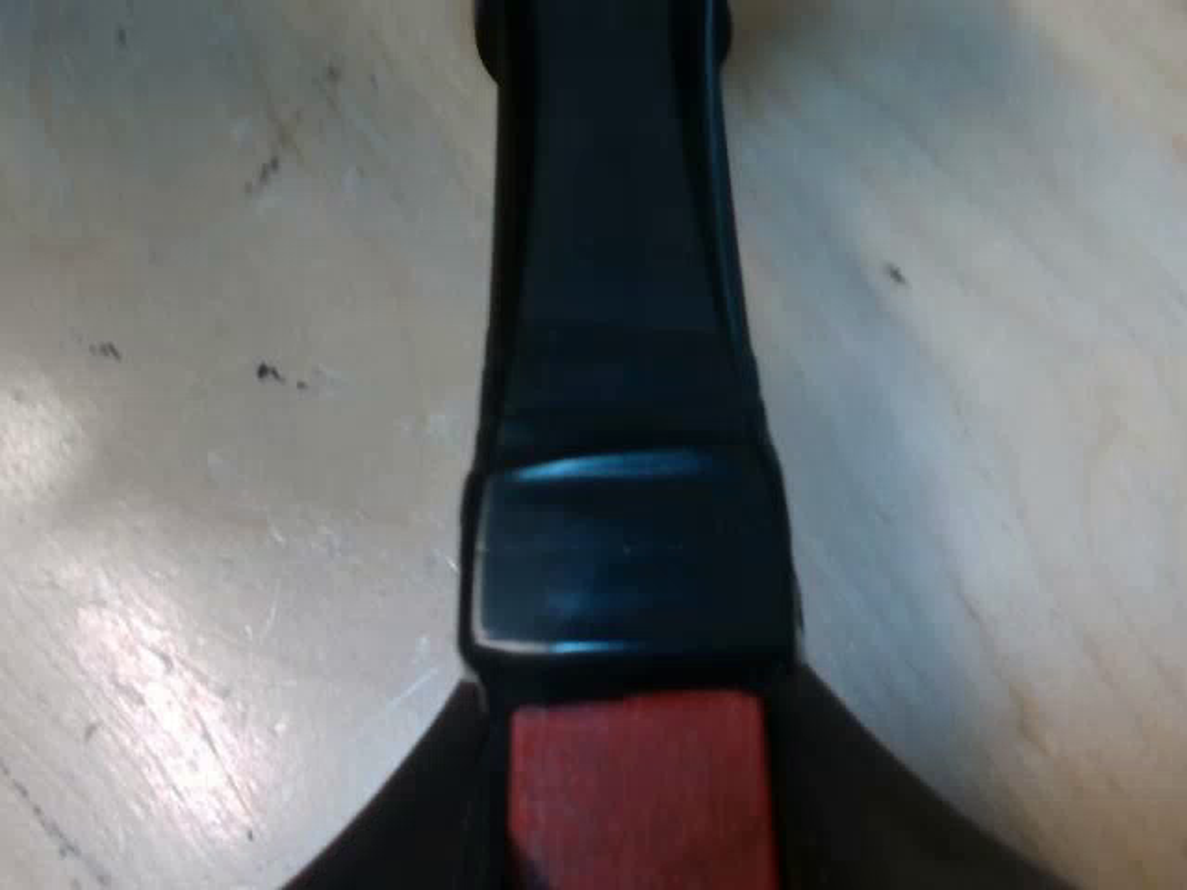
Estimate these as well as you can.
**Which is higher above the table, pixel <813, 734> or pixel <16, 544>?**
pixel <813, 734>

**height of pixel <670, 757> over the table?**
about 0.085 m

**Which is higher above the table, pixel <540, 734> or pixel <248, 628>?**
pixel <540, 734>

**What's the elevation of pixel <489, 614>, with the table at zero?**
about 0.086 m

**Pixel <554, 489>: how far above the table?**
about 0.086 m

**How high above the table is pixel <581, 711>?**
about 0.086 m

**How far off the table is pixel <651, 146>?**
about 0.082 m

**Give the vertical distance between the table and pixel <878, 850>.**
about 0.093 m

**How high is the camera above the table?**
about 0.171 m

